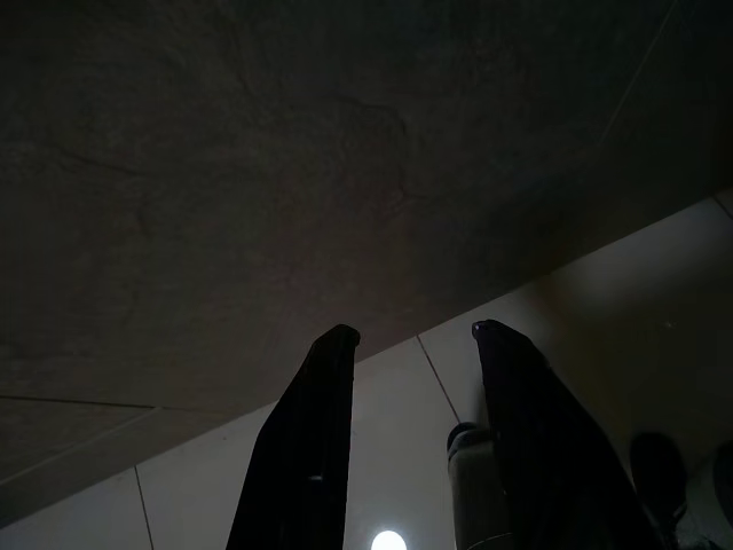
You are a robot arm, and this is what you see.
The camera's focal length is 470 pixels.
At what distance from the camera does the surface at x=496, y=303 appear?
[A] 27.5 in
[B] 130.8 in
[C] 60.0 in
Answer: A
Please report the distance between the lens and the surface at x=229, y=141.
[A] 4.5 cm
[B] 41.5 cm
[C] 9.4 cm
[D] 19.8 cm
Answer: D
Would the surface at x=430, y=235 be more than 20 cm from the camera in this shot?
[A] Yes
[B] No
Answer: A
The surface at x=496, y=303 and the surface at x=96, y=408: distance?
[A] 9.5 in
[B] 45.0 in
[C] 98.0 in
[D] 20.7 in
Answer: D
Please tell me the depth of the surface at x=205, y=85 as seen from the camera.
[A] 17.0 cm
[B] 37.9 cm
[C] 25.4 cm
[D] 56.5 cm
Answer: A
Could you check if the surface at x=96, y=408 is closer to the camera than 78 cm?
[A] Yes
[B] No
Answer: A
